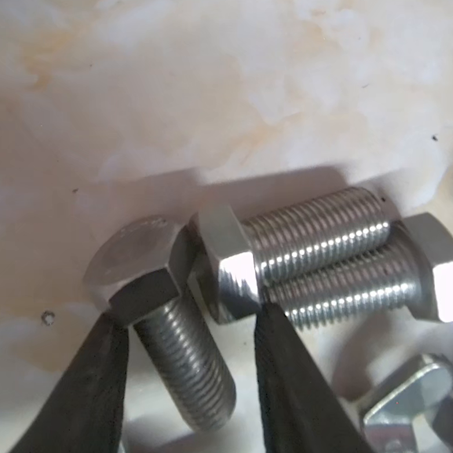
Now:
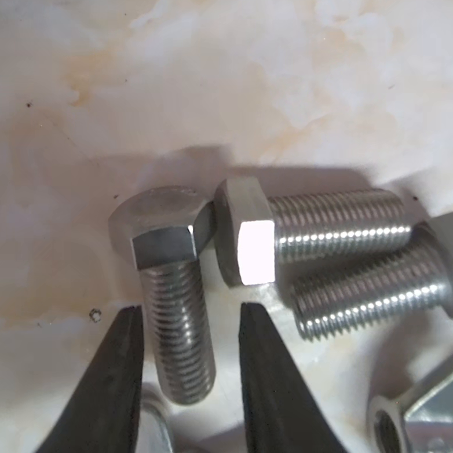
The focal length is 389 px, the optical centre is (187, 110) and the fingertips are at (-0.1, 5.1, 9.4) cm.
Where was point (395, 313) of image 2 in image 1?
[364, 310]
